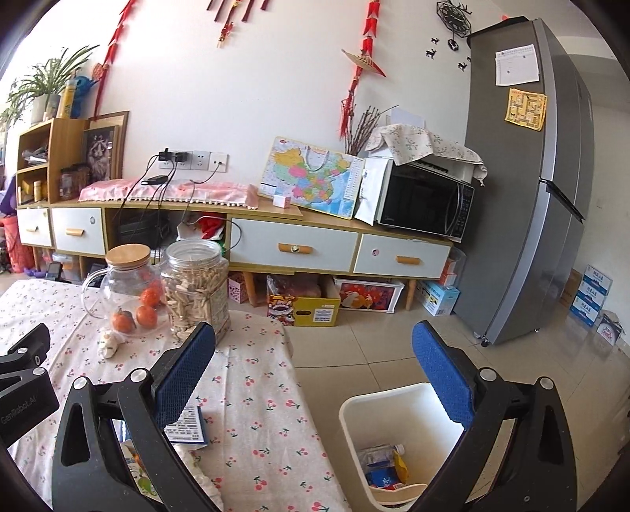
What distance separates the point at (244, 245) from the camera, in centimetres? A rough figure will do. 85 cm.
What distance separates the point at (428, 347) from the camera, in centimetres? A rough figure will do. 9 cm.
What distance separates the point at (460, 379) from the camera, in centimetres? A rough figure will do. 6 cm.
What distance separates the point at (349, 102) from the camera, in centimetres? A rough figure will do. 90 cm.
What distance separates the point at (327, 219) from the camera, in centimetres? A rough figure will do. 95 cm.
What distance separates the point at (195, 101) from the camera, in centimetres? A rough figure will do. 83 cm.
